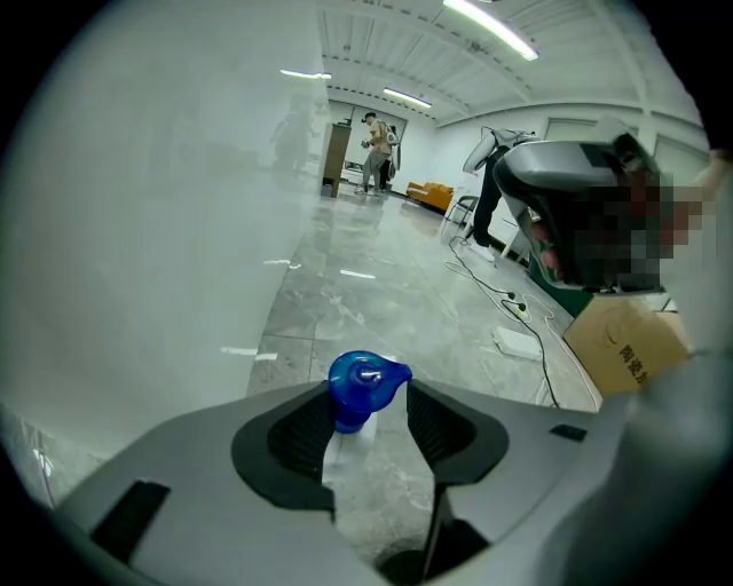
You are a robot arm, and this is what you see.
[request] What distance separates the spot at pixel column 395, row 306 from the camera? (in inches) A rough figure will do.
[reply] About 19 inches.
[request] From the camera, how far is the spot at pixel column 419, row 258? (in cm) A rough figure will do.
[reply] About 86 centimeters.
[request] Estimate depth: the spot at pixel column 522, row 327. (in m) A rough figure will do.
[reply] About 0.59 meters.
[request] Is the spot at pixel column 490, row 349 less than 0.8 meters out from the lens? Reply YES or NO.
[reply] YES.
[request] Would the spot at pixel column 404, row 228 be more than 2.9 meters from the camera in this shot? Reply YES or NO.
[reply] NO.
